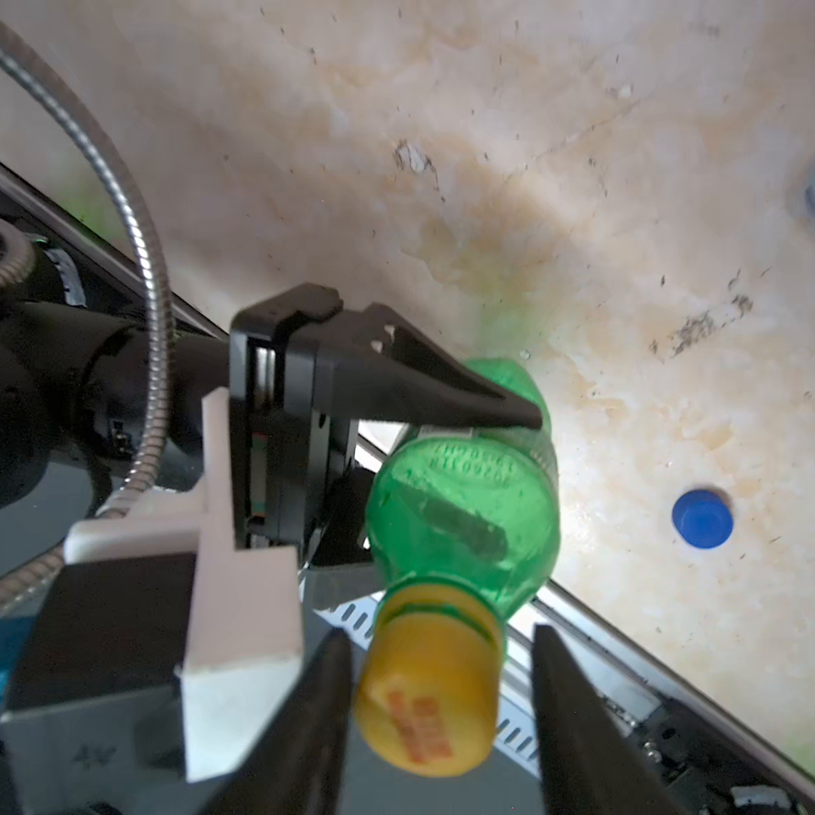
Operator: In a mirrored, selfie-style preview of this shot, which way from the round blue cap at [701, 517] is the yellow cap at [429, 694]: right or left?
[a] right [b] left
Robot: [a]
Operator: Considering only the round blue cap at [701, 517] and the yellow cap at [429, 694], is the yellow cap at [429, 694] in the background or the foreground?
[a] the background [b] the foreground
Robot: [b]
Operator: With the gripper at the image centre, which of its sides is less likely to bump the round blue cap at [701, 517], left or right?
[a] left [b] right
Robot: [a]
